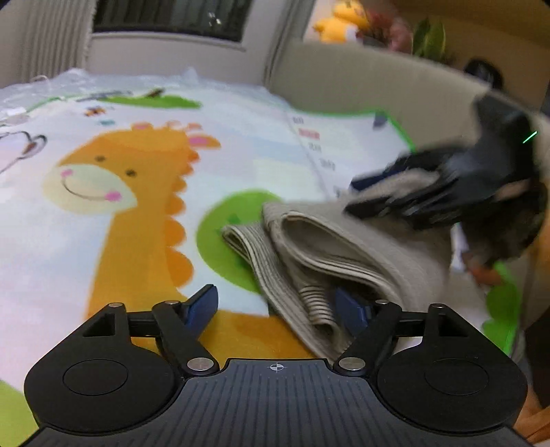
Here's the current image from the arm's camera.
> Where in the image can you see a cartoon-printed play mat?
102,240
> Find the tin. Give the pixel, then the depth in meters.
not visible
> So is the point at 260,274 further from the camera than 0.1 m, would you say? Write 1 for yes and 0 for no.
1
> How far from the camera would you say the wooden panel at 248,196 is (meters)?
not found
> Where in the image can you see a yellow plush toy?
339,22
